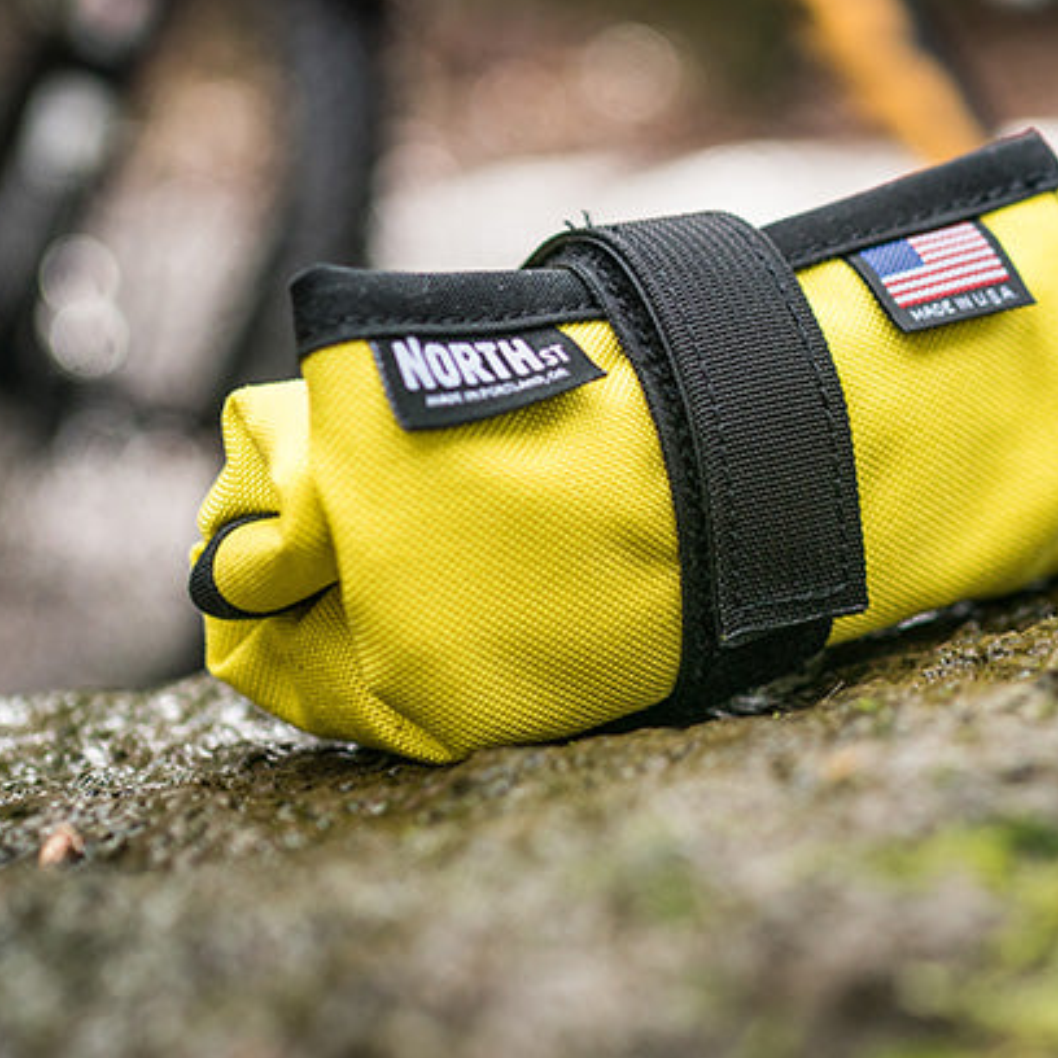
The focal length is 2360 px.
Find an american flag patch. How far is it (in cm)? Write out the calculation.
Location: (942, 276)
Opposite edges: (862, 276), (1020, 278)
Size in pixels = √((1020 − 862)² + (278 − 276)²) = 158 px
True size ≈ 2.8 cm
Depth = focal length × true size ÷ size in pixels = 2360 × 2.8 ÷ 158 = 41.8 cm
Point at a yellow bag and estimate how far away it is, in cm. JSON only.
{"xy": [667, 462], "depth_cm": 38.7}
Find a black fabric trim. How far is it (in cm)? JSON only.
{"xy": [574, 294], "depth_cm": 40.0}
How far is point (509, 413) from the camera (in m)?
0.381
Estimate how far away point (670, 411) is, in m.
0.389
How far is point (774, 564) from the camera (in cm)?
39.1
